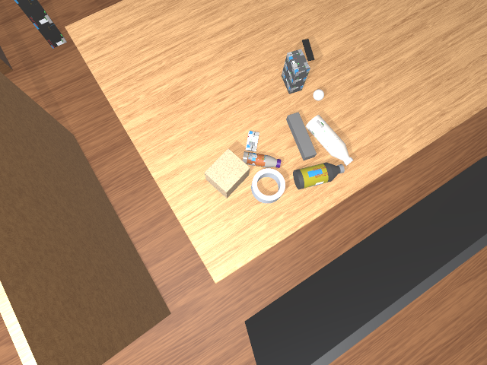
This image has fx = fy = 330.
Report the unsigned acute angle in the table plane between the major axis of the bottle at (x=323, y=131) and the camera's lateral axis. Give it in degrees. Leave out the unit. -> 52
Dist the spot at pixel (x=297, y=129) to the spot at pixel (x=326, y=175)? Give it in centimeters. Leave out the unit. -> 19.1
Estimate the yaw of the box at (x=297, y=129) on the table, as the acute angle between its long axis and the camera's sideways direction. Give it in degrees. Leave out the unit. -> 70
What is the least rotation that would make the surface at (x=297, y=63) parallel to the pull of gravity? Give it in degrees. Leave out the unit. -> 89
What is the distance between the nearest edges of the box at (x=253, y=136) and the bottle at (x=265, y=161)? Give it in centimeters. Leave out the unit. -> 1.6
